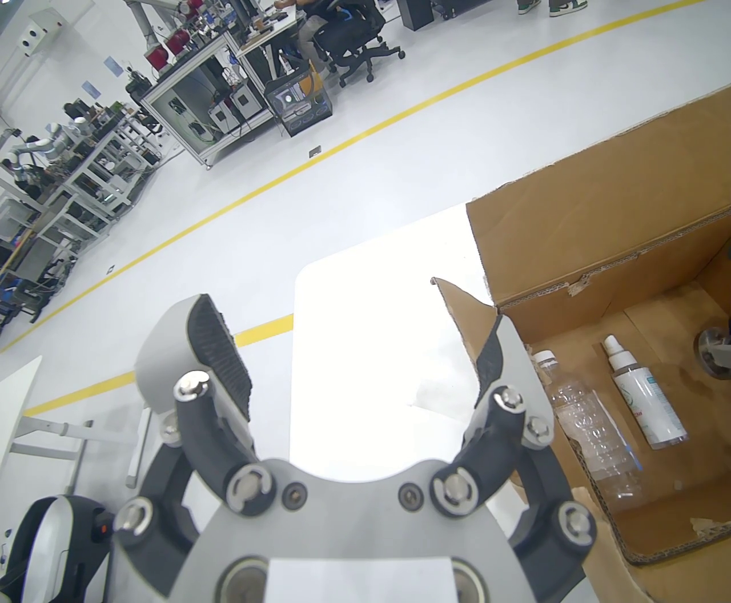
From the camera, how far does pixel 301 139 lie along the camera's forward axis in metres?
2.486

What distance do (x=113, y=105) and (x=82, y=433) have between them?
544.7cm

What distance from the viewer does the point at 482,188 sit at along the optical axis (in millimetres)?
1382

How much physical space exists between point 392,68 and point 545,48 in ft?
4.229

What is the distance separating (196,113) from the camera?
108.84 inches

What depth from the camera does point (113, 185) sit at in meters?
3.762

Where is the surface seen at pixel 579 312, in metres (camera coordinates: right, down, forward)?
(0.287, 0.010, 0.341)

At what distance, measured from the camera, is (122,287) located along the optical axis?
2613mm

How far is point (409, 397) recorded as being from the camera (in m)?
0.446

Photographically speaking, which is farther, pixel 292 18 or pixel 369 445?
pixel 292 18

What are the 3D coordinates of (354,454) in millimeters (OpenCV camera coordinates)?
(-3, 243, 439)

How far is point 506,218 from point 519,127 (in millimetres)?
1734

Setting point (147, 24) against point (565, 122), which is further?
point (147, 24)

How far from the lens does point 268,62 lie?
93.87 inches

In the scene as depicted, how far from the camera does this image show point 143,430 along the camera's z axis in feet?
4.934

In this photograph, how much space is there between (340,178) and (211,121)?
6.787 feet

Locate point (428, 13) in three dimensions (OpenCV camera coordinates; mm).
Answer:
(754, -3036, 2633)

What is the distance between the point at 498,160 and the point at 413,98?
108.2 cm

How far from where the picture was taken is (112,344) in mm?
2169

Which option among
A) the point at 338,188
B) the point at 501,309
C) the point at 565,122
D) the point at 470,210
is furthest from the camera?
the point at 338,188

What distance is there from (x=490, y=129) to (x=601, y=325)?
5.460 feet

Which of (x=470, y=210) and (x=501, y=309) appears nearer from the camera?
(x=470, y=210)

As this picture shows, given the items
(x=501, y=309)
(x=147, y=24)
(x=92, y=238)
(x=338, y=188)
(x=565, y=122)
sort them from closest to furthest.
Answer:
(x=501, y=309)
(x=565, y=122)
(x=338, y=188)
(x=147, y=24)
(x=92, y=238)
